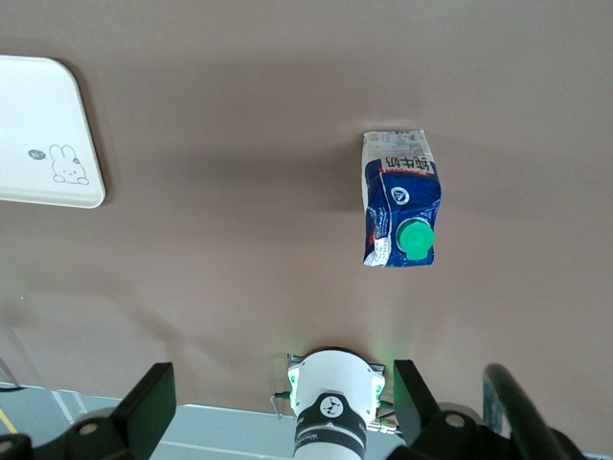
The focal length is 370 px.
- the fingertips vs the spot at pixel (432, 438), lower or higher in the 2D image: higher
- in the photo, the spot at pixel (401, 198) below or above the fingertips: above
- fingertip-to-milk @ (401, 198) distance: 20.9 centimeters
